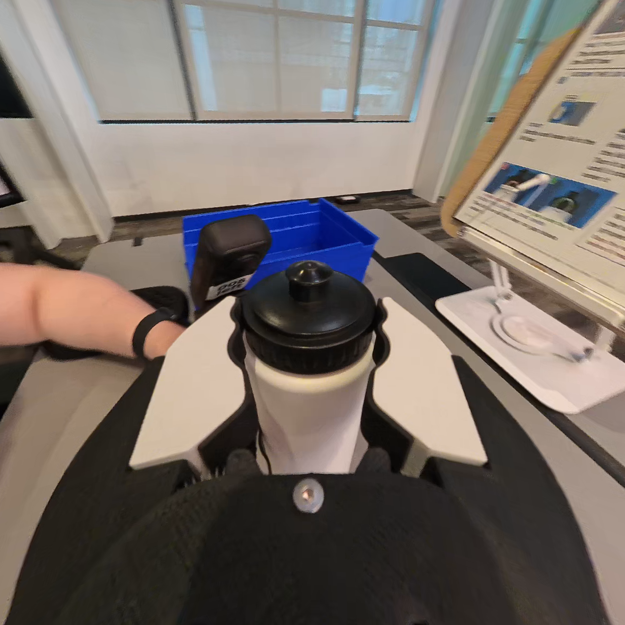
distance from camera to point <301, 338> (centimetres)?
That's 11.0 cm.
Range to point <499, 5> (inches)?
Its depth is about 84.1 in.
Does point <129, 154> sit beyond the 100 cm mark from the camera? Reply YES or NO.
YES.
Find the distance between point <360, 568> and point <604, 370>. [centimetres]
approx 49.5 cm
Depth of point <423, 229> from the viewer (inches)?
Around 99.9 in.
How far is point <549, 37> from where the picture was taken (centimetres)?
I'd estimate 290.9 cm.
